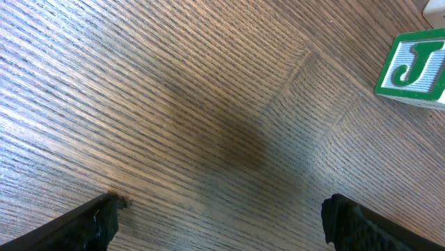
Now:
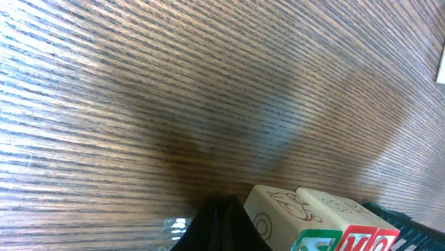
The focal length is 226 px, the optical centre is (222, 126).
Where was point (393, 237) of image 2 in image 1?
out of view
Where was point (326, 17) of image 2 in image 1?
out of view
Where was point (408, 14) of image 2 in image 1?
out of view
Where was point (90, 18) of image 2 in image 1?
[351, 162]
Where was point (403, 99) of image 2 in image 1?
out of view
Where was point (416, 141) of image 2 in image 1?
out of view
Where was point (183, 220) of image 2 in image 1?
out of view
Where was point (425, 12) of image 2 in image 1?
out of view
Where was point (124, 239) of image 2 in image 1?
out of view
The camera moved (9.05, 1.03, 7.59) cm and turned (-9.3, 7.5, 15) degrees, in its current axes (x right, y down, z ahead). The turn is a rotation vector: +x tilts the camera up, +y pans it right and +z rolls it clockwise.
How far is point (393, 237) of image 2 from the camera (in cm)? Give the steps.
Match in image 1: out of view, so can't triangulate
Estimated depth ~ 11.8 cm
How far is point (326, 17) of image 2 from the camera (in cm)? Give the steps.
Match in image 1: out of view, so can't triangulate
Estimated depth ~ 9.3 cm
